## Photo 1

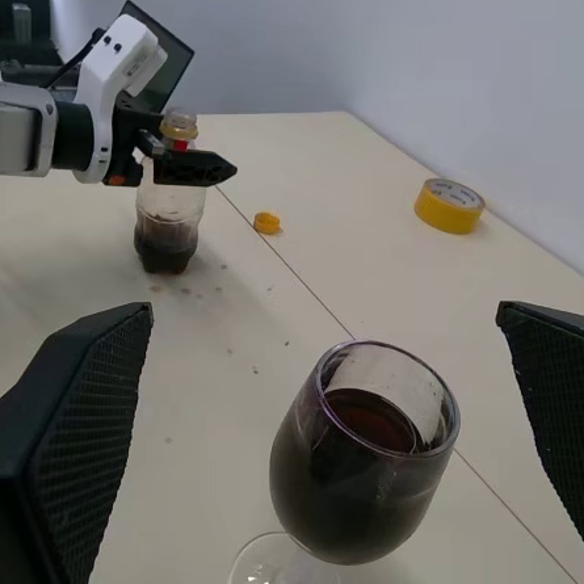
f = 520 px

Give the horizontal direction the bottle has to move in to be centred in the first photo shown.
Right
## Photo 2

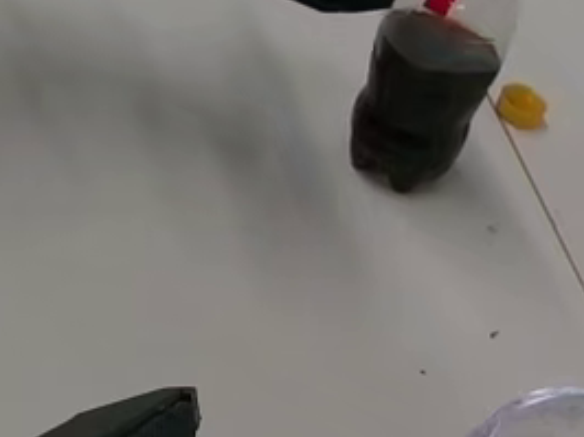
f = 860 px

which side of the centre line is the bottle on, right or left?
Right
